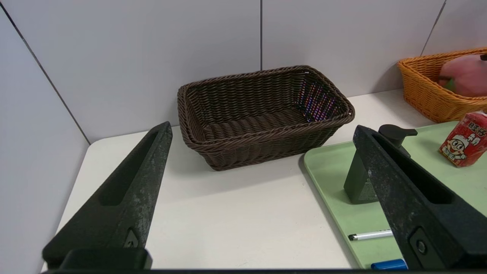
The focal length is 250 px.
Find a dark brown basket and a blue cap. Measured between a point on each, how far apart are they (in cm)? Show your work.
Dark brown basket: pixel (263, 115), depth ~ 56.8 cm
Blue cap: pixel (394, 263), depth ~ 30.5 cm
Offset in the image plane ~ 25.6 cm
Depth offset = 56.8 - 30.5 = 26.3 cm
Total distance = sqrt(offset in the image plane**2 + depth offset**2) = sqrt(25.6**2 + 26.3**2) = 36.7 cm
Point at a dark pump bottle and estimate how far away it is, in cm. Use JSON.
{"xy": [359, 188], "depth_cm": 36.3}
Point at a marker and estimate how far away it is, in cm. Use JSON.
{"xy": [382, 233], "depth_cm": 34.4}
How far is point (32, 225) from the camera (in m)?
0.35
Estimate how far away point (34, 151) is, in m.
0.37
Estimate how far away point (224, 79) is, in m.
0.51
